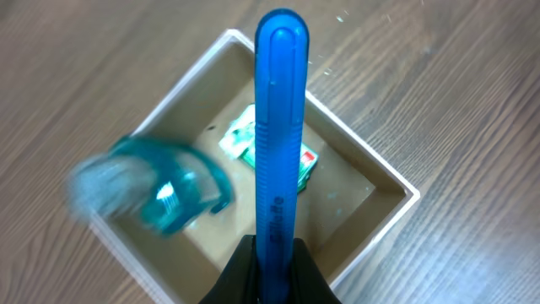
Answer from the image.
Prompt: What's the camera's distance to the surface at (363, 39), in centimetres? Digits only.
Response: 30.1

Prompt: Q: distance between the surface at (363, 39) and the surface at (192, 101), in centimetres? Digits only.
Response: 19.8

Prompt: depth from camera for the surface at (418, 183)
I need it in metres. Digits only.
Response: 0.283

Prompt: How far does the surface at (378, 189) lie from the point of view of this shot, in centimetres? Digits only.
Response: 27.7

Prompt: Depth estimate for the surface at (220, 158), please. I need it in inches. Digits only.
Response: 12.1

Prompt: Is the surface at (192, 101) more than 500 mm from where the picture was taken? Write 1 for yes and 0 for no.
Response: 0

